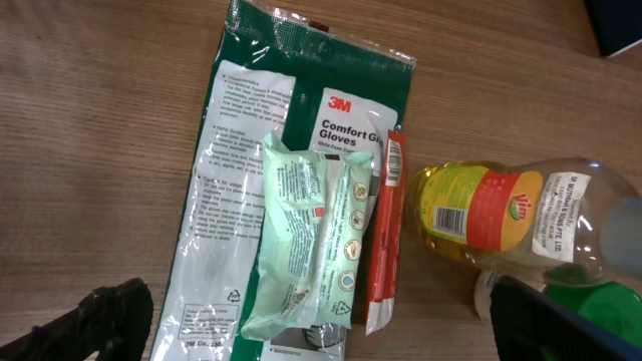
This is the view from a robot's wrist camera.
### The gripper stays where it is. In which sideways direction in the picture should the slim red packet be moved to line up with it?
left

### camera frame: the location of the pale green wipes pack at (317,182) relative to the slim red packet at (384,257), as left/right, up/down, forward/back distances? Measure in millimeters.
left by 47 millimetres, up by 54 millimetres, back by 37 millimetres

